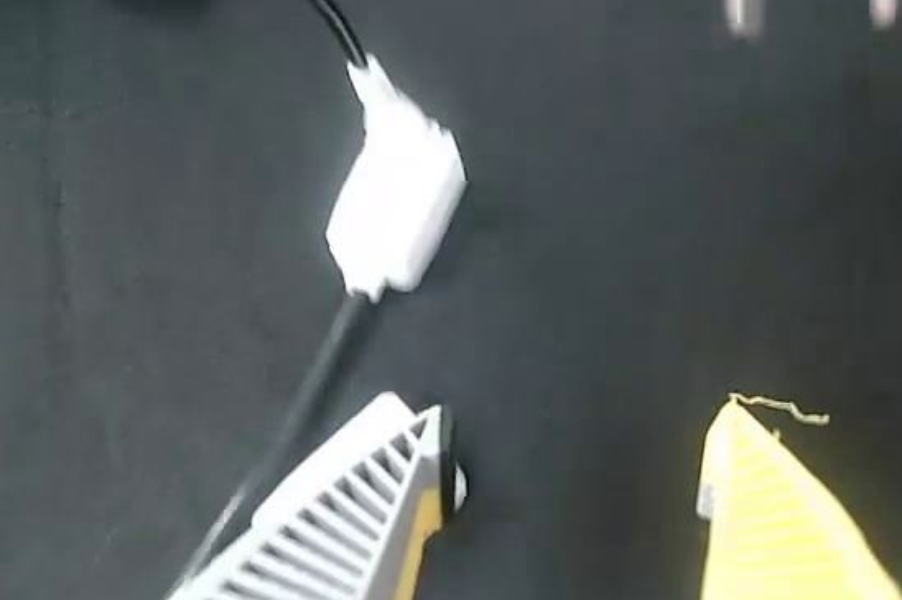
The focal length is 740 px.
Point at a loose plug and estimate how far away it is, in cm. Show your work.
Location: (397, 214)
Opposite edges: (348, 175), (464, 190)
Size in the image = sqrt((464 - 348)**2 + (190 - 175)**2) = 117 px
Real size ~ 3.9 cm
Depth = focal length * real size / size in the image = 740 * 3.9 / 117 = 24.7 cm
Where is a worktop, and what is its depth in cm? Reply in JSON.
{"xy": [715, 214], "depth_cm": 23.7}
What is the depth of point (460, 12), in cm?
30.4
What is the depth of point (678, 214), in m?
0.239
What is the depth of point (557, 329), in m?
0.223
